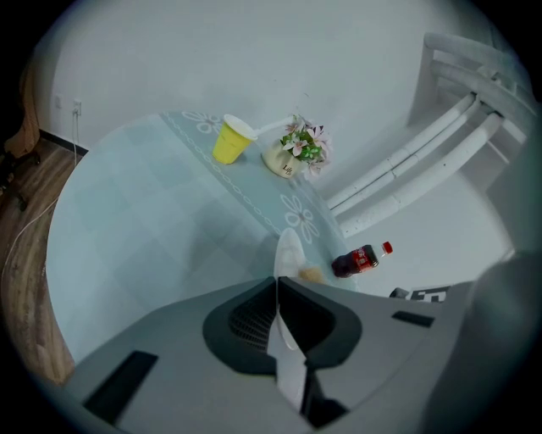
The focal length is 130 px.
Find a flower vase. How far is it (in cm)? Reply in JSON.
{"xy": [279, 160], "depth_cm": 34.7}
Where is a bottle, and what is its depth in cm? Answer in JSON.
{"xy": [364, 258], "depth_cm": 25.7}
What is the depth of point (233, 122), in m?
0.195
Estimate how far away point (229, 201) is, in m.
0.199
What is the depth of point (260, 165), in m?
0.344
